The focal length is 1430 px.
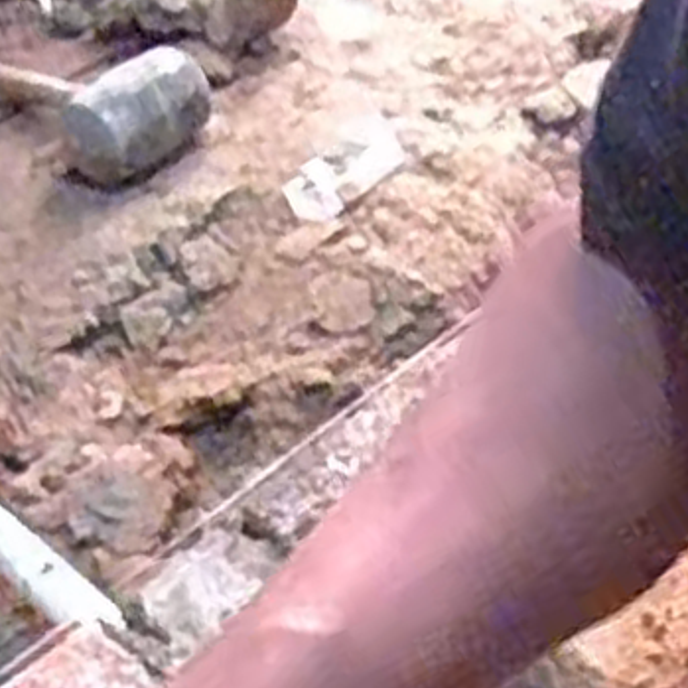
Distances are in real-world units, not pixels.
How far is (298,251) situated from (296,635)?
623mm

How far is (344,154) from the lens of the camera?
3.329 feet

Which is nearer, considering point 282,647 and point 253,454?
point 282,647

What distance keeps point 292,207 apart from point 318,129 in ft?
0.325

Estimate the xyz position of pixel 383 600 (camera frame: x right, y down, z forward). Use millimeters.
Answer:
(9, 60, 347)

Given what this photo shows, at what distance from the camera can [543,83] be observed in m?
1.115

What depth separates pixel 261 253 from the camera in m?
0.940

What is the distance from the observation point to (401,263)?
92.7cm

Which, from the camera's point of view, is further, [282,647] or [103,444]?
[103,444]

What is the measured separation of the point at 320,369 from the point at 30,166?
0.301m

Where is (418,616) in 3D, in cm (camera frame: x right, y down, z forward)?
(1.7, 6.5, 35.3)

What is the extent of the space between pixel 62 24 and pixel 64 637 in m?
0.703

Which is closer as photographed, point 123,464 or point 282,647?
point 282,647

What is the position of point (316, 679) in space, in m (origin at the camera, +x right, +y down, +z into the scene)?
(-0.007, 0.075, 0.329)

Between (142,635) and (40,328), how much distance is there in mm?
300

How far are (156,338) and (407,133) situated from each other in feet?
0.900

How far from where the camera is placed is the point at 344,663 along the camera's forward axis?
1.102ft

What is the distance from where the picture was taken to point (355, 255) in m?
0.936

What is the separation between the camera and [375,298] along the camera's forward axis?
2.982 ft

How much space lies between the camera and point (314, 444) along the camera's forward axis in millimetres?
744

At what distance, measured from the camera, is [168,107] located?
0.985m
